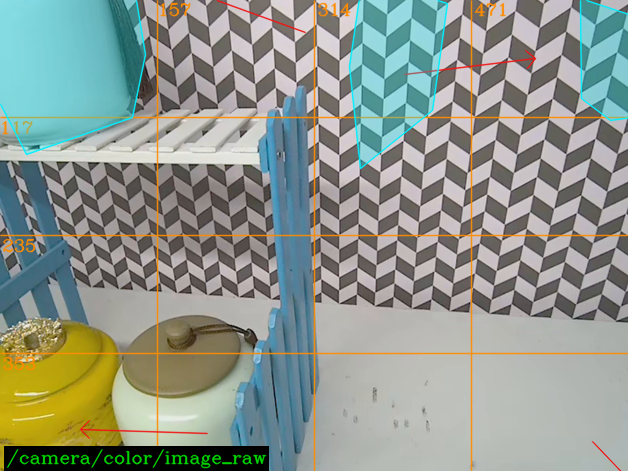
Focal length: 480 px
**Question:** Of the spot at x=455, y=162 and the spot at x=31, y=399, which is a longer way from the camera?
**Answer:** The spot at x=455, y=162

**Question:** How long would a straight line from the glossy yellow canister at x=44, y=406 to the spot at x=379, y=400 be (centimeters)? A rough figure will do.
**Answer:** About 33 cm

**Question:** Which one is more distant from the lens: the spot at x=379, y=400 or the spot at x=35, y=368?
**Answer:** The spot at x=379, y=400

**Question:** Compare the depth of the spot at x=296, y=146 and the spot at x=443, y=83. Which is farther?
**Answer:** The spot at x=443, y=83

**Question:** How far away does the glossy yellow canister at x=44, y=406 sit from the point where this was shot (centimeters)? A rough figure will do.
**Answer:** About 35 cm

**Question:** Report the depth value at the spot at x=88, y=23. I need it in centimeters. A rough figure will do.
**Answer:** About 34 cm

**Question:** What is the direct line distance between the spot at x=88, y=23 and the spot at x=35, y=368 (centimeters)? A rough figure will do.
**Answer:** About 26 cm

